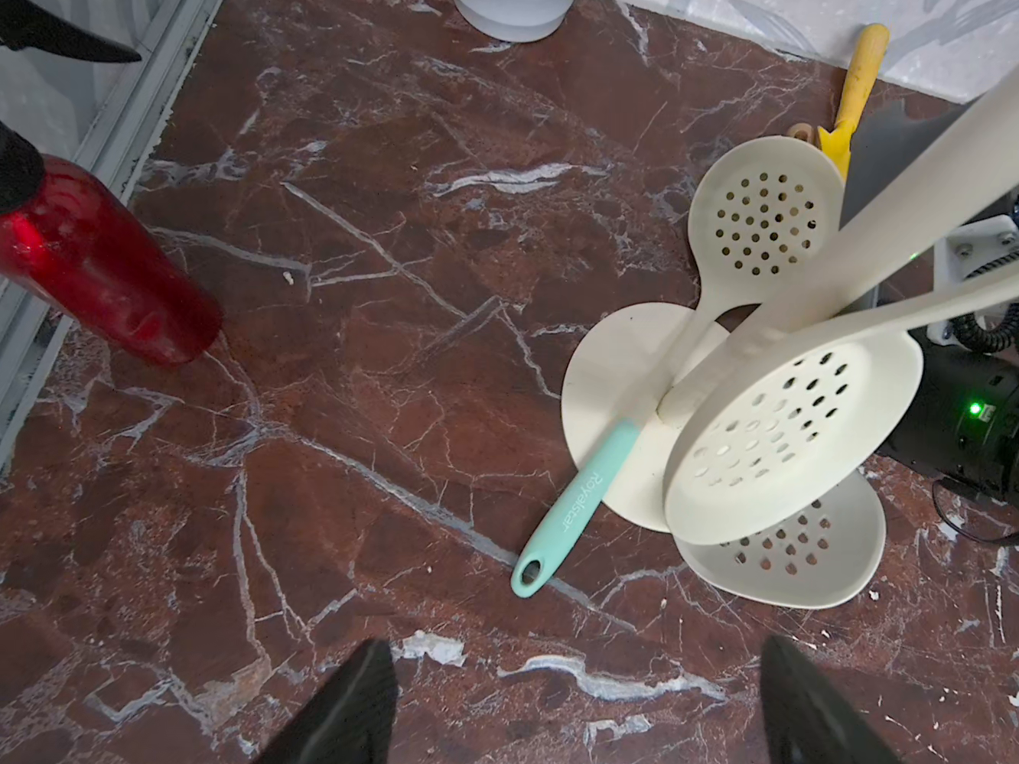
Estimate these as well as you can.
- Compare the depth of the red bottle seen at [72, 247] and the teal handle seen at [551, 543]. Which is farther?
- The teal handle.
